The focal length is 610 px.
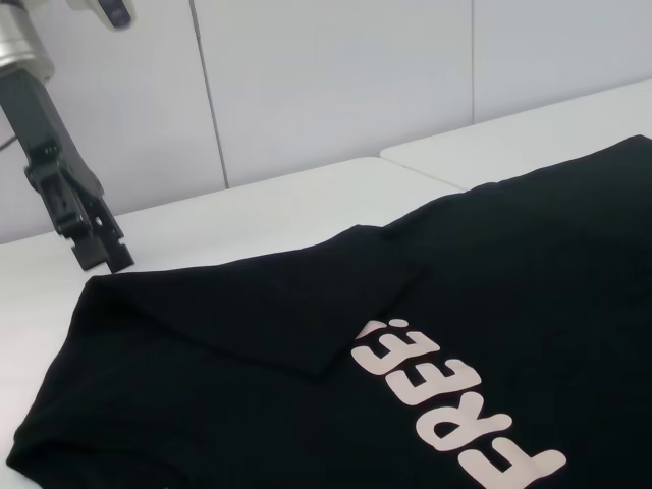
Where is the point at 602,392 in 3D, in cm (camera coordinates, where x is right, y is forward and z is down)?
(14.9, 34.4, 8.1)

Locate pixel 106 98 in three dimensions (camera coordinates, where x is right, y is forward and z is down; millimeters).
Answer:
(-250, 689, -164)

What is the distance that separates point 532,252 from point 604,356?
0.15 m

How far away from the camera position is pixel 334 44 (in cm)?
78.2

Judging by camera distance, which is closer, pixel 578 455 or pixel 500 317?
pixel 578 455

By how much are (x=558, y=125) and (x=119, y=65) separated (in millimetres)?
575

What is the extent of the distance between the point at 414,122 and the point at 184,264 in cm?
44.3

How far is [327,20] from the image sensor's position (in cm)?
76.6

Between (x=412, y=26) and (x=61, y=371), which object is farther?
(x=412, y=26)

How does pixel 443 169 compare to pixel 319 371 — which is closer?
pixel 319 371

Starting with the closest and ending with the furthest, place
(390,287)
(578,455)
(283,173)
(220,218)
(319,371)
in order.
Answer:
(578,455) < (319,371) < (390,287) < (220,218) < (283,173)

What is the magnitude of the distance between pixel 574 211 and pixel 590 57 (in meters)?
0.51

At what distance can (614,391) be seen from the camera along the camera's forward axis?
0.34 m

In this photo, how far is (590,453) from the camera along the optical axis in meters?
0.30

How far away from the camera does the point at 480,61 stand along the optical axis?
0.89 metres

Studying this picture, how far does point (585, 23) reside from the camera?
944mm

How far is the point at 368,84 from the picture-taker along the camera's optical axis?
823 mm

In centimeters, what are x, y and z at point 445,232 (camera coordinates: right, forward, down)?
(10.4, 56.5, -1.2)

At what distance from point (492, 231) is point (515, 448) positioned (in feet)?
0.91

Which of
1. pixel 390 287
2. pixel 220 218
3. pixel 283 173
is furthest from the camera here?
pixel 283 173

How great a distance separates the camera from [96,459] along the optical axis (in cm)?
33.4

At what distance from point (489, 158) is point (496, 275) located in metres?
0.32

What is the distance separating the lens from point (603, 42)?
3.193 feet
